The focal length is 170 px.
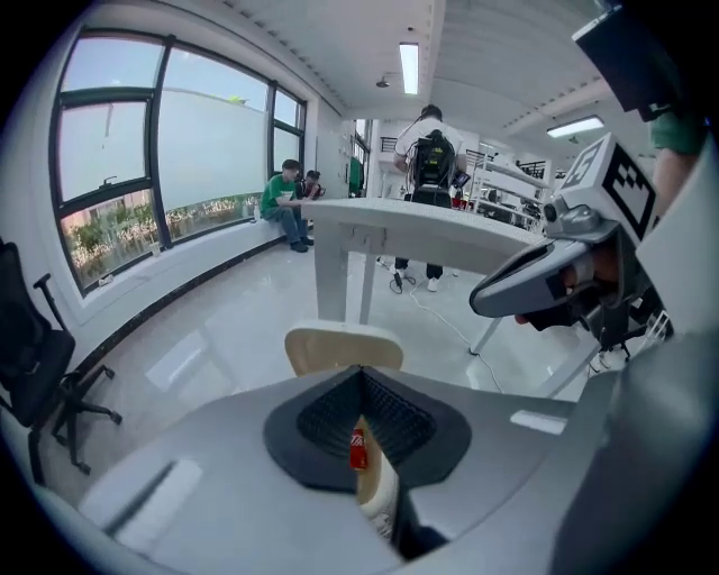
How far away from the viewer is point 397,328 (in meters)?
1.079

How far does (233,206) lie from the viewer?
179.4cm

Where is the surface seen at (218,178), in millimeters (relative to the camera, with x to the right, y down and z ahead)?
(-1623, -1259, 1449)

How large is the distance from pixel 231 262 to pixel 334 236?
2.038 meters

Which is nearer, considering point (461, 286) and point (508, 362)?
point (508, 362)

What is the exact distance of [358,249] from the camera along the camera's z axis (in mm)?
272

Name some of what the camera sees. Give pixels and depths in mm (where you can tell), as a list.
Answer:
- window [214, 140]
- bin [343, 349]: 240 mm
- backpack [429, 170]

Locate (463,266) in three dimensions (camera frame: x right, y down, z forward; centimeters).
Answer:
(15.8, -2.9, 23.1)

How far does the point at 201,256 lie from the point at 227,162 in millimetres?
1217

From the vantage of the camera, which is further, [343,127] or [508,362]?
[343,127]

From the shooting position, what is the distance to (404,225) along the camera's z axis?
20.7 centimetres

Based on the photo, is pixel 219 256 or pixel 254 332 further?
pixel 219 256

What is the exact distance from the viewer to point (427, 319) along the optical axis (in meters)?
1.162

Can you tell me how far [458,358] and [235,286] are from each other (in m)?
1.858

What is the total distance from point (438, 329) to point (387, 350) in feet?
3.311

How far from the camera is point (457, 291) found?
152.4 centimetres

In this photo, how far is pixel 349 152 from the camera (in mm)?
3081

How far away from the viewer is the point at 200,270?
4.355ft
